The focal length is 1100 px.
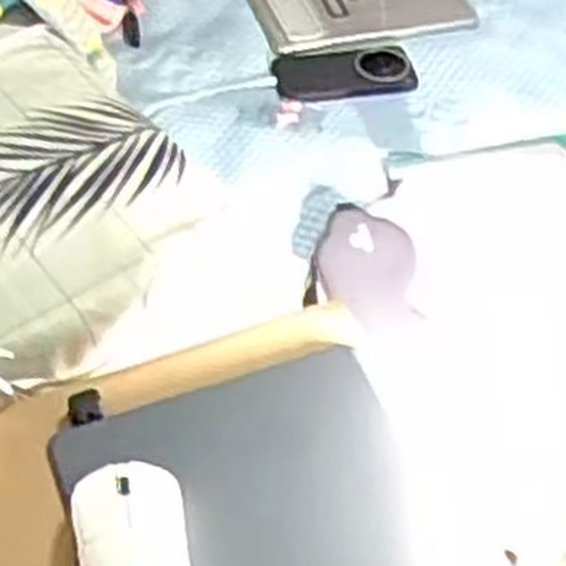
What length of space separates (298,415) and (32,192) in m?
0.314

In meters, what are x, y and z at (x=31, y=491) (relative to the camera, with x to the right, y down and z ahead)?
(-0.149, 0.123, 0.657)

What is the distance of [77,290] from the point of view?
0.831 m

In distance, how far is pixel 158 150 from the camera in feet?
3.110

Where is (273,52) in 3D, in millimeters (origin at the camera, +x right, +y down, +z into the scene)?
(-10, -256, 1210)

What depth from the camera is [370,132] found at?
3.548ft

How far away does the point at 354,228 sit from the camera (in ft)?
3.213

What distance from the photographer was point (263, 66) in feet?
3.890

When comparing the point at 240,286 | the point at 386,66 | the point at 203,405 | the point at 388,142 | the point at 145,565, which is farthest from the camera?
the point at 386,66

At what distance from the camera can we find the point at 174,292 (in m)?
0.850

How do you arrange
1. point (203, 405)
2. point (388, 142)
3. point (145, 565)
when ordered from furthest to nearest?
point (388, 142), point (203, 405), point (145, 565)

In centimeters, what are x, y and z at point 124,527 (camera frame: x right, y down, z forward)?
(-8.6, 13.2, 60.2)

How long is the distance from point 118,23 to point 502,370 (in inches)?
24.46

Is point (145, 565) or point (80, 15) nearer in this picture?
point (145, 565)

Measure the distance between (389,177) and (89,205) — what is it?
1.007ft

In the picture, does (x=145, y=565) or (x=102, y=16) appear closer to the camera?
(x=145, y=565)

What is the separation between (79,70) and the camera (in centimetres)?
102.1

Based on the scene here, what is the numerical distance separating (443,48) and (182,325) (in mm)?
539

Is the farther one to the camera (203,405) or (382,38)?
(382,38)

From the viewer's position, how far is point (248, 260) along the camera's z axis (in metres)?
0.912

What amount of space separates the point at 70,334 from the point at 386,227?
1.052 feet

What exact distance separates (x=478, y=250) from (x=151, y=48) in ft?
1.641

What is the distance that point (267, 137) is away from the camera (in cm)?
108.6
